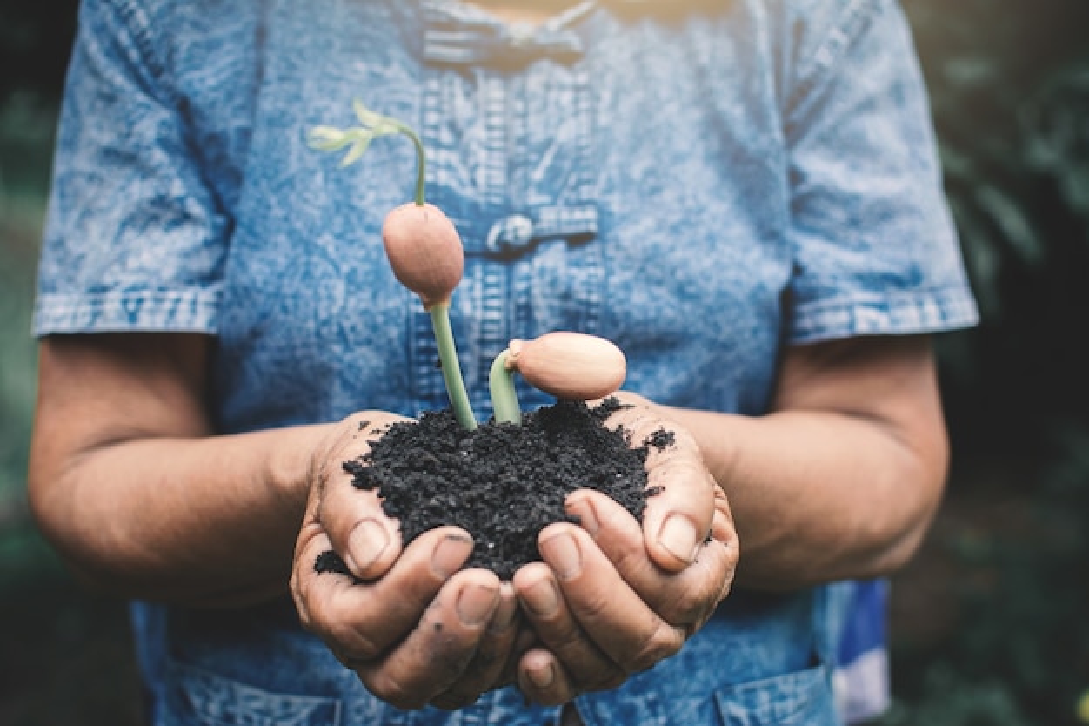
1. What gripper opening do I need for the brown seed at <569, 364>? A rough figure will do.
~23 mm
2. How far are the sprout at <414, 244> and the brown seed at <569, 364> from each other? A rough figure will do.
~69 mm
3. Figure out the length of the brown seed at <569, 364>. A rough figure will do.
~43 mm
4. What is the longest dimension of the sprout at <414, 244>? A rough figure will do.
~118 mm
